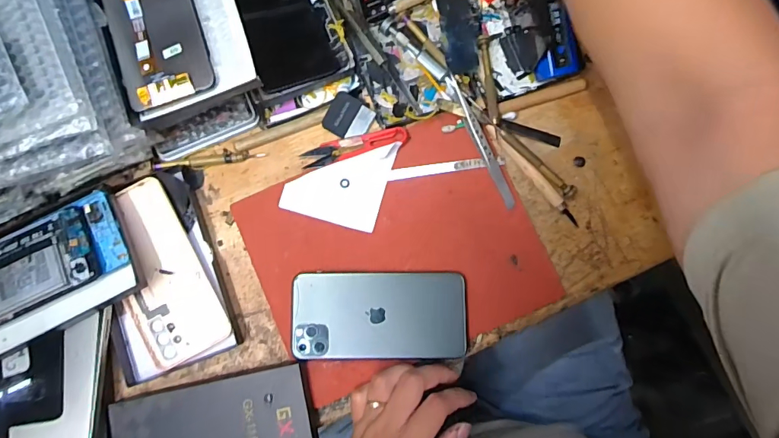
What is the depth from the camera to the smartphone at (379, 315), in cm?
38.3
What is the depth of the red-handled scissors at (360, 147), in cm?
41.0
